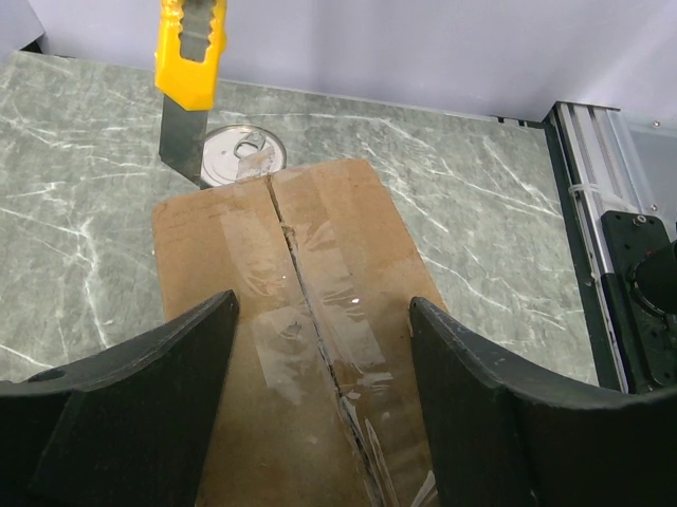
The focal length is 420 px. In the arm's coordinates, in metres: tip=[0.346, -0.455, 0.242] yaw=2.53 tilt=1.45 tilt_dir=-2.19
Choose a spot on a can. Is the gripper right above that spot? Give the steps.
Can: at (240, 152)
Where the gripper would land: (320, 314)
Gap right in the picture ~ -0.069 m
Gap up in the picture ~ 0.187 m
Picture right, in the arm's axes = (cos(yaw), sin(yaw)) = (cos(2.53), sin(2.53)) = (-0.819, 0.574)
Picture up, in the arm's axes = (-sin(yaw), cos(yaw)) = (-0.574, -0.819)
Move = gap right * picture right + gap up * picture up = -0.069 * (-0.819, 0.574) + 0.187 * (-0.574, -0.819) = (-0.051, -0.193) m
Goal = tip + move = (0.346, -0.455) + (-0.051, -0.193) = (0.295, -0.648) m
Length of the move = sqrt((-0.051)**2 + (-0.193)**2) = 0.200 m
Lined up (within 0.02 m)? 0.200 >= 0.02, so no
